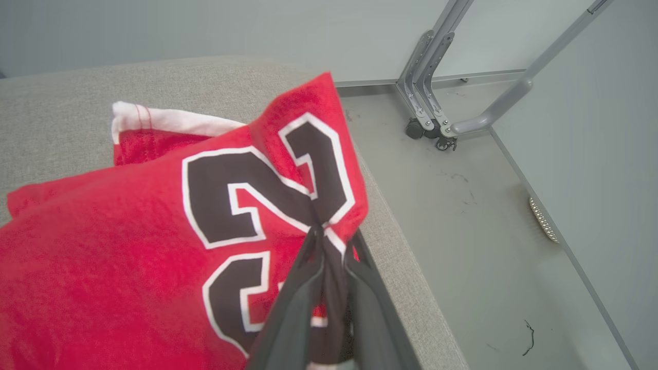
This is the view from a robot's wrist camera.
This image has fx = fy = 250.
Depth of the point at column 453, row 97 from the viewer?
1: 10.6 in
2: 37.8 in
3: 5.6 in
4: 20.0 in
2: 37.8 in

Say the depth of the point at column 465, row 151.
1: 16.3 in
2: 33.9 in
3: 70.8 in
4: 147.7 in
2: 33.9 in

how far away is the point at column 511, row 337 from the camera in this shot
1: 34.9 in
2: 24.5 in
2: 24.5 in

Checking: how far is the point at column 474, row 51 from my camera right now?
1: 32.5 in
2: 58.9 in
1: 32.5 in

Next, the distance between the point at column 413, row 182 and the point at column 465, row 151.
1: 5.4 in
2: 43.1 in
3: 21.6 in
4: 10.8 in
4: 10.8 in

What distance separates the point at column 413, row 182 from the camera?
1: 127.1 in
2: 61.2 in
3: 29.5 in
3: 29.5 in

